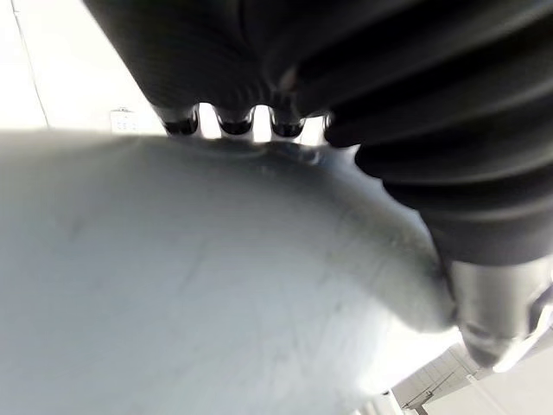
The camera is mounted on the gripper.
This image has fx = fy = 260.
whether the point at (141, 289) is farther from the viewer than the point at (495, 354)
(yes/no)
no

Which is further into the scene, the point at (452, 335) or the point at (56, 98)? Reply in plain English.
Between the point at (452, 335) and the point at (56, 98), the one lying at greater depth is the point at (56, 98).

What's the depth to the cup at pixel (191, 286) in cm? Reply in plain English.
The estimated depth of the cup at pixel (191, 286) from the camera is 5.3 centimeters.

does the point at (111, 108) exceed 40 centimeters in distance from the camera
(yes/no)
yes

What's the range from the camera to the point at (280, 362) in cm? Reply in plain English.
The point at (280, 362) has a depth from the camera of 5.4 centimeters.

